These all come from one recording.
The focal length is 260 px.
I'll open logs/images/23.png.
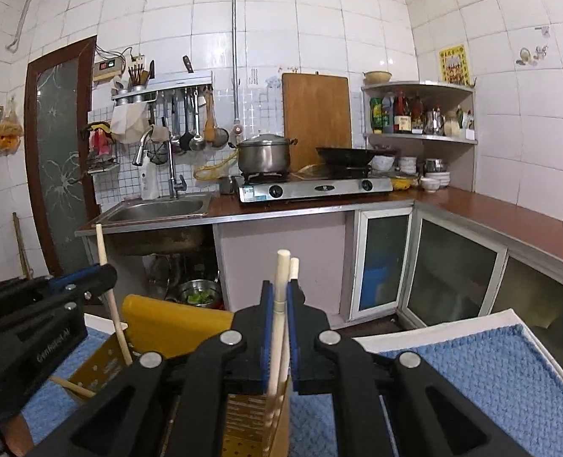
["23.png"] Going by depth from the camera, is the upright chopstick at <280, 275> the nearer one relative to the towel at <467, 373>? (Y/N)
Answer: Y
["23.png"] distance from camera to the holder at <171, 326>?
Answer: 6.2 in
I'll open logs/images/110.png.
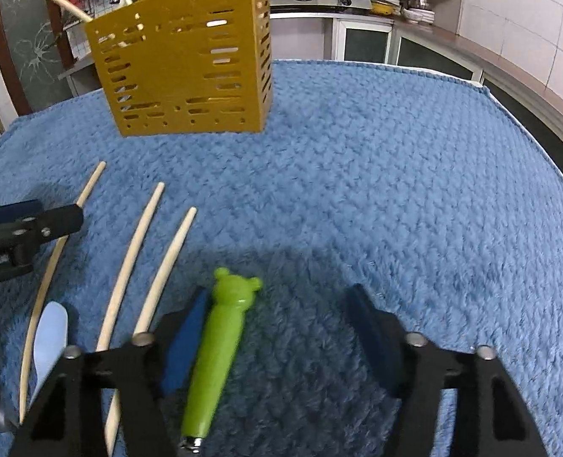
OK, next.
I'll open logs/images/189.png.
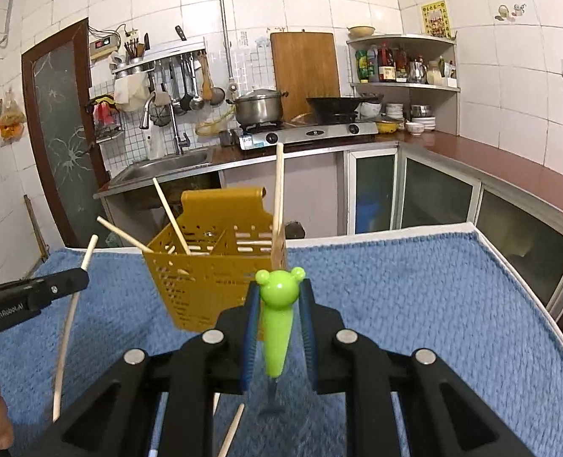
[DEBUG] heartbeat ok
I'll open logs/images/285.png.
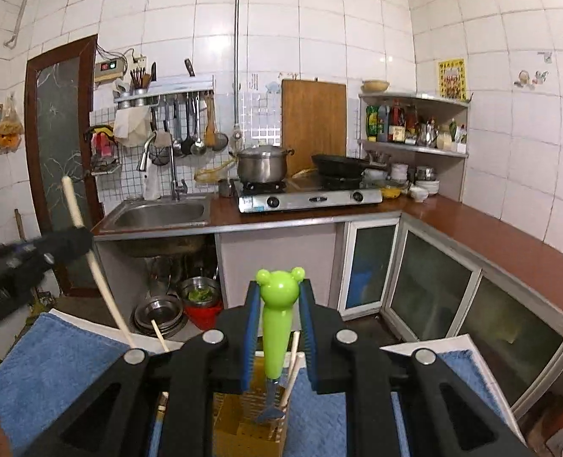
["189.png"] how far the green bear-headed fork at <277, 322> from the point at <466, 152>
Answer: 49.9 in
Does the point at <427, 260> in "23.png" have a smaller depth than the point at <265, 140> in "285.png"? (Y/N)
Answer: Y
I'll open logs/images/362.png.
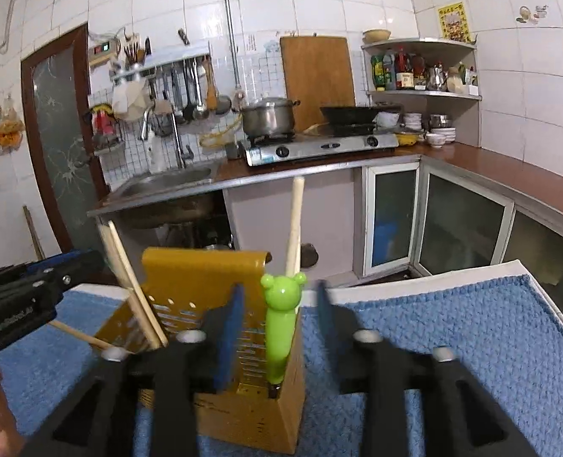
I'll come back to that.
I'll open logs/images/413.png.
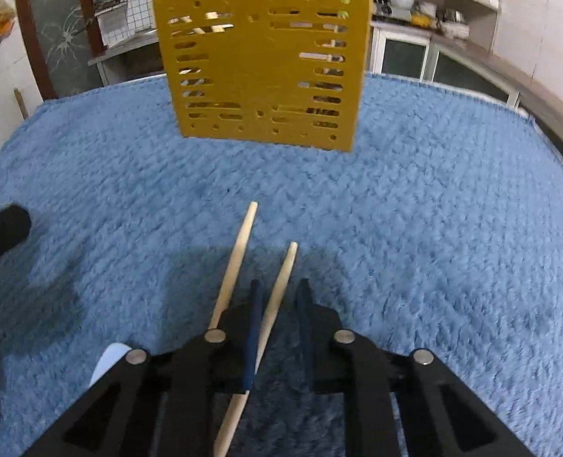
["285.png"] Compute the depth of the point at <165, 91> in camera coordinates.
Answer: 46.5 in
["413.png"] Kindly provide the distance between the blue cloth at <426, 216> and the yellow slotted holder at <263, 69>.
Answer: 5.8 in
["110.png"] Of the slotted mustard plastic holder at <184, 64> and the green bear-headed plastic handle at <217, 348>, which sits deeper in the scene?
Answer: The slotted mustard plastic holder
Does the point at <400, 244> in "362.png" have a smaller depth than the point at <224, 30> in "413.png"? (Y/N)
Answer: N
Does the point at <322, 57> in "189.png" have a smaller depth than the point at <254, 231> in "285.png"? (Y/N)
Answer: N
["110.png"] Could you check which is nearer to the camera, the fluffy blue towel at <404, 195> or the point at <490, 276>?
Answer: The point at <490, 276>
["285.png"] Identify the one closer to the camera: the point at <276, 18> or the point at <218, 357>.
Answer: The point at <218, 357>
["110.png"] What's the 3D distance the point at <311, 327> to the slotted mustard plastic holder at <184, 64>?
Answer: 7.8 in
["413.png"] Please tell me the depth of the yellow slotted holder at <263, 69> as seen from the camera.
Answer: 6.1 in
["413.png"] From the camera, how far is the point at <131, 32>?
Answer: 39.4 in
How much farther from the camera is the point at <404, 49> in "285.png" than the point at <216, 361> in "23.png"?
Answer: 54.8 in
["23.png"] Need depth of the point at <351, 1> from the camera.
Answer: 49.5 in
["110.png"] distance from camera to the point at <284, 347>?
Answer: 4.3 in
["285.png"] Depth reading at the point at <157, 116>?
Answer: 50.3 in
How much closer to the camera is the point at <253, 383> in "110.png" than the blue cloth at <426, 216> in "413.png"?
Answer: 2.2 in
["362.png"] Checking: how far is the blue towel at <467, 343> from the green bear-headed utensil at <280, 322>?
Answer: 10.6 in
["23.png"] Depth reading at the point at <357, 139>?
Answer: 61.9 in
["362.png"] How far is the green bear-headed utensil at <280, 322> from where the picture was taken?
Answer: 5.0 in
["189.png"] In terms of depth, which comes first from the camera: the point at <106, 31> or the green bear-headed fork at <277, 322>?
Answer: The green bear-headed fork at <277, 322>
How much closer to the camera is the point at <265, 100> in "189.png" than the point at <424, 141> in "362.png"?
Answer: 7.4 in
